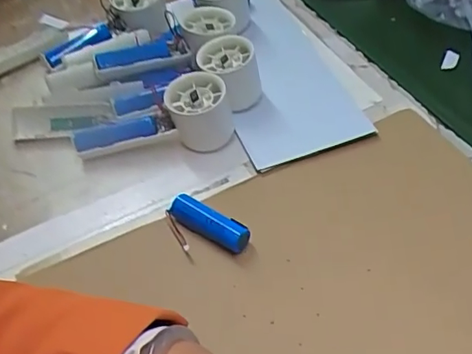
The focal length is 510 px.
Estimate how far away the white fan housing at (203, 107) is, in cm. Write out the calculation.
Edges: (199, 71), (199, 152)
Physical size ≈ 7.8 cm
Size in pixels = 152 - 71 = 81 px
Distance from the camera = focal length · physical size / size in pixels = 510 · 7.8 / 81 = 49.1 cm
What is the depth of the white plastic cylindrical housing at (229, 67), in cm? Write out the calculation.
Edges: (210, 40), (257, 103)
Physical size ≈ 7.9 cm
Size in pixels = √((257 - 210)² + (103 - 40)²) = 79 px
Distance from the camera = focal length · physical size / size in pixels = 510 · 7.9 / 79 = 51.0 cm
